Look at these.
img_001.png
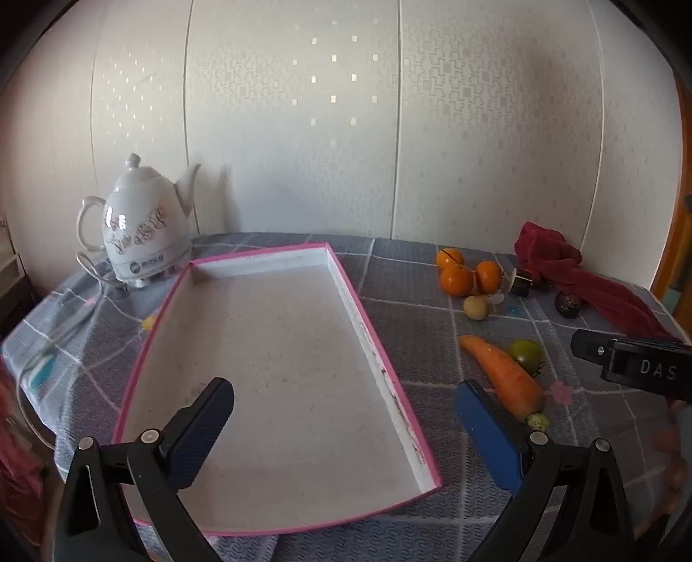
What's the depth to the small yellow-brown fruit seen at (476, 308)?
approximately 24.8 centimetres
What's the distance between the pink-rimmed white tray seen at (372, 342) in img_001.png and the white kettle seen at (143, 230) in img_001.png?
approximately 33.7 centimetres
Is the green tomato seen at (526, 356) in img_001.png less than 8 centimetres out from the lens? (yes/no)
no
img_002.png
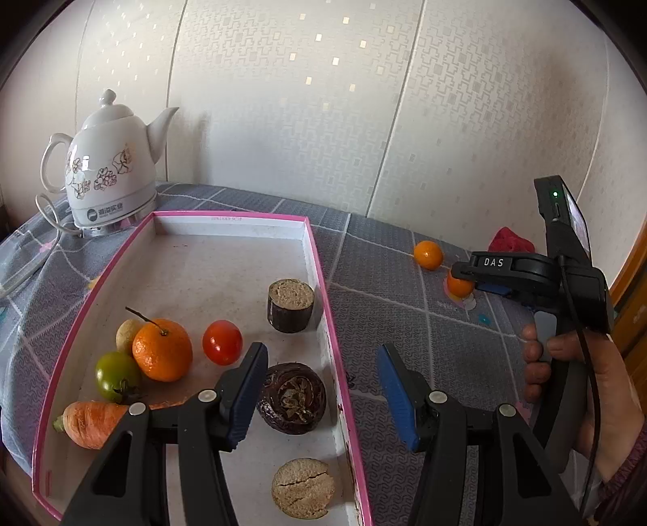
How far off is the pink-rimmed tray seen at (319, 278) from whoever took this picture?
approximately 19.9 centimetres
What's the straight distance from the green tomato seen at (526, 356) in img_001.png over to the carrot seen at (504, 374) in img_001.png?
approximately 3.1 centimetres
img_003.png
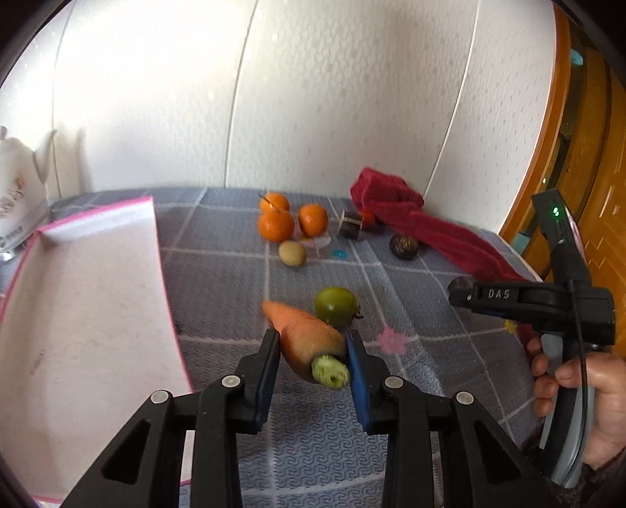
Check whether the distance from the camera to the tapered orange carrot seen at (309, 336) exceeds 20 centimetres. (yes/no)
no
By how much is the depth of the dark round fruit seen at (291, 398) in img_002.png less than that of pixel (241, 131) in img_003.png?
19.8 centimetres
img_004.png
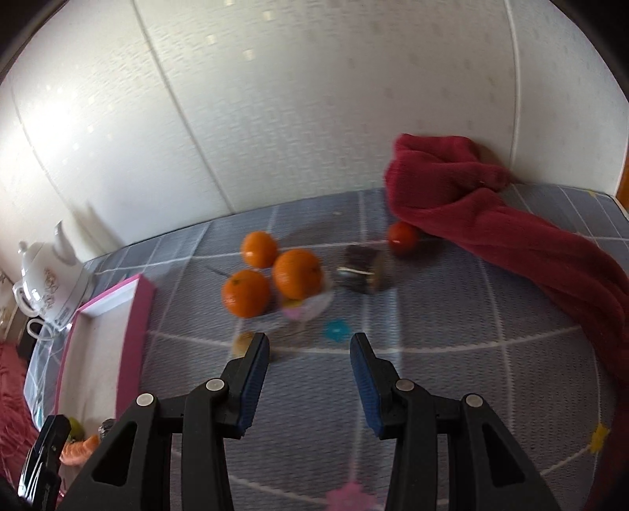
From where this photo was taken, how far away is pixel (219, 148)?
approximately 25.1 centimetres
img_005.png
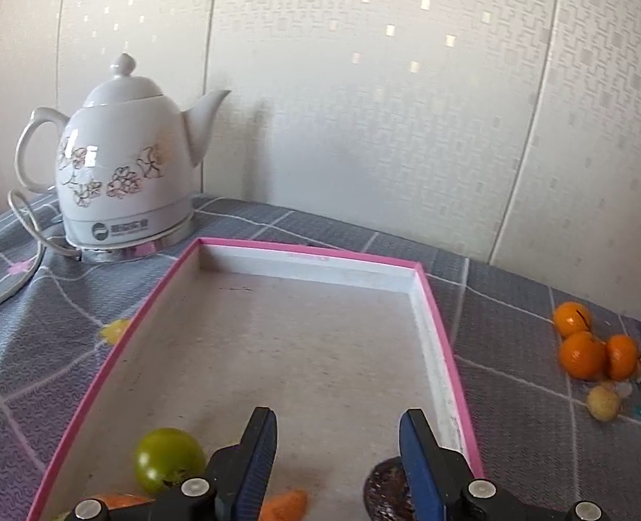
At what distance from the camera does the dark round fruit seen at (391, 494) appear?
approximately 12.9 centimetres
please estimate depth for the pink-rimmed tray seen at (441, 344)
approximately 21.4 centimetres
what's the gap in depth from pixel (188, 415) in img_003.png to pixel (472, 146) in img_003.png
approximately 32.8 centimetres
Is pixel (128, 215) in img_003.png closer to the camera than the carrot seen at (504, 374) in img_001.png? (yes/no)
no
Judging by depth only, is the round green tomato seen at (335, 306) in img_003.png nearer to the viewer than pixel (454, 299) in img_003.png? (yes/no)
yes
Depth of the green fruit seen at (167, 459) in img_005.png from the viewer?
approximately 12.7 centimetres
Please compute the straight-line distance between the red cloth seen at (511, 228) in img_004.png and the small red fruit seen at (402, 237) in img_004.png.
approximately 9.3 centimetres
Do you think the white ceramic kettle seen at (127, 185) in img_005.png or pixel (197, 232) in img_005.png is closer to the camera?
the white ceramic kettle seen at (127, 185) in img_005.png
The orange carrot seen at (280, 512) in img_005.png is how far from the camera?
approximately 12.3 centimetres
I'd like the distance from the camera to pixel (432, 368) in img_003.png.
approximately 17.7 centimetres
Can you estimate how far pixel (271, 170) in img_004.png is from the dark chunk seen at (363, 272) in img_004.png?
approximately 18.7 centimetres
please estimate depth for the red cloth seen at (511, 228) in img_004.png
approximately 13.1 centimetres
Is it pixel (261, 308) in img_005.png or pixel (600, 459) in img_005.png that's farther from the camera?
pixel (261, 308) in img_005.png
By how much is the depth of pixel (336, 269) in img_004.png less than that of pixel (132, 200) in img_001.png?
5.4 centimetres
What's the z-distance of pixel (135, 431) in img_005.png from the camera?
approximately 16.4 centimetres
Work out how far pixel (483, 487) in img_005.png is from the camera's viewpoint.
approximately 6.8 centimetres
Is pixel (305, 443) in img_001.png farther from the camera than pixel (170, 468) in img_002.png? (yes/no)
yes
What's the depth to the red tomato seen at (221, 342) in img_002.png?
approximately 14.1 centimetres
